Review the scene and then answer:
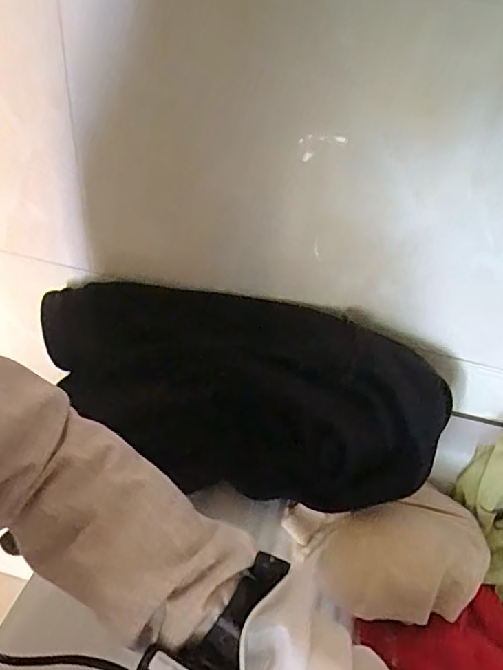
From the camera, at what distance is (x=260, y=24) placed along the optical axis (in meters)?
0.354

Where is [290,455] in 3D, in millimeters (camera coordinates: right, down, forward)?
(36, 112, 498)

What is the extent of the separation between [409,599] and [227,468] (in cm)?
19.1

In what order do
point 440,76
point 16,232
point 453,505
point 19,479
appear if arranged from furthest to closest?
point 16,232 > point 453,505 > point 440,76 > point 19,479

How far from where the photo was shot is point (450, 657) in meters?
0.425

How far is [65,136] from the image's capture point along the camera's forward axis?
18.97 inches

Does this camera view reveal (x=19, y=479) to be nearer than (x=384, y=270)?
Yes

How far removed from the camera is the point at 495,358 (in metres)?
0.538

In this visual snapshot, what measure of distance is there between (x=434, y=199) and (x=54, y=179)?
0.349 meters

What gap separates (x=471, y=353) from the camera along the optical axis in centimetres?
54.8

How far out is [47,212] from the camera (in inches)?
21.14

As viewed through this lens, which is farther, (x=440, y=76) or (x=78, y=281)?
(x=78, y=281)

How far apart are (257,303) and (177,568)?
28.3 cm

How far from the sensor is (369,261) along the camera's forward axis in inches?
20.57

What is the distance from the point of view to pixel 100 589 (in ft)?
0.964

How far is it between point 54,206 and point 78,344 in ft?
0.459

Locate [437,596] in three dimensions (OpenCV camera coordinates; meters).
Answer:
(0.152, 0.213, 0.438)

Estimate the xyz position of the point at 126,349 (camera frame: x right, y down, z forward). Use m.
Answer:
(-0.126, 0.015, 0.538)

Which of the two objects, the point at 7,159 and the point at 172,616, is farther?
the point at 7,159

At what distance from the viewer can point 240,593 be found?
325mm

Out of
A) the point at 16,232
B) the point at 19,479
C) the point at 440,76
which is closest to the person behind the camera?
the point at 19,479

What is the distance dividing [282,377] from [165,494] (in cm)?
18.9

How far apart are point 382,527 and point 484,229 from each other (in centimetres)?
27.9
